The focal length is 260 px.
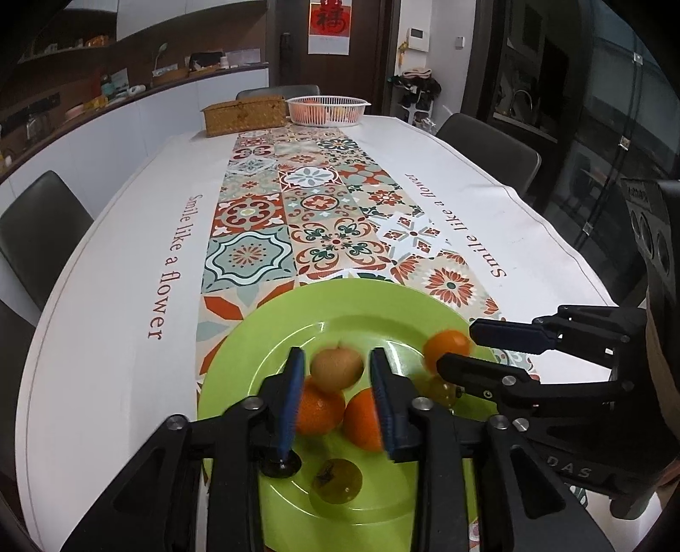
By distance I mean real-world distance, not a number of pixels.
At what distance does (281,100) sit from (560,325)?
32.26 inches

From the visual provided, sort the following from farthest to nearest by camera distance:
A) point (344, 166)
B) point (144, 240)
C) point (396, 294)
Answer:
1. point (344, 166)
2. point (144, 240)
3. point (396, 294)

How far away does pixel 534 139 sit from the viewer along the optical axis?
5.046 ft

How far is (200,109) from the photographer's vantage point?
1.19m

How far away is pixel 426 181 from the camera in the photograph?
0.43 metres

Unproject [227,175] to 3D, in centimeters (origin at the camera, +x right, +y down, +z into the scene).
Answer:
(-20.3, -20.9, 42.0)

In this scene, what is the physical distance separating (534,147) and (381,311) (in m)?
2.58

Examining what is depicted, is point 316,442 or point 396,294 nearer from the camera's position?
point 316,442

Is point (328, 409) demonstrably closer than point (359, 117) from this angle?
Yes

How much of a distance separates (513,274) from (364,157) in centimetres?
37.0

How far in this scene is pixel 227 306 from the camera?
0.735 ft

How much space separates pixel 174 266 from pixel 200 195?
170mm

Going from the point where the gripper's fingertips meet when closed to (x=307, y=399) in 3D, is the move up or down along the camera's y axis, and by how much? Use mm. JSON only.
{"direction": "down", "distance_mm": 27}

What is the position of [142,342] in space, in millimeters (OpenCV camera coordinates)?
(-180, 50, 189)

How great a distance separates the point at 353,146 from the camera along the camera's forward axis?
538 mm

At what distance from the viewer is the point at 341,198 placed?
36.1 centimetres

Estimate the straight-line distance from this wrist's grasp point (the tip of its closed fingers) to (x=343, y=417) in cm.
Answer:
4.2

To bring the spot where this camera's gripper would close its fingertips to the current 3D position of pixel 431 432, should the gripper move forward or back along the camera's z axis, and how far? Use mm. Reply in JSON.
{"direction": "back", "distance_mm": 67}

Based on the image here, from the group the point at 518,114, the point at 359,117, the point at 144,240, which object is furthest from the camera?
the point at 518,114

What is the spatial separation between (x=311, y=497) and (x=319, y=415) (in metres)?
0.06

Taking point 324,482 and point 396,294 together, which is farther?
point 396,294

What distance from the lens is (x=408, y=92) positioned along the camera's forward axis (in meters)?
1.48

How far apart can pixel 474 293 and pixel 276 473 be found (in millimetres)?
243

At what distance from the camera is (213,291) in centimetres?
23.6

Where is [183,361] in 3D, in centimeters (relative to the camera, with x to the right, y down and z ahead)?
(-12.7, 6.1, 18.3)

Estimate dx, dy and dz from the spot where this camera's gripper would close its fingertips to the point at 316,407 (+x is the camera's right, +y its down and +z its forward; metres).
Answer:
(-0.011, 0.031, 0.002)

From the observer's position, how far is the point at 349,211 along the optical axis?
0.34 meters
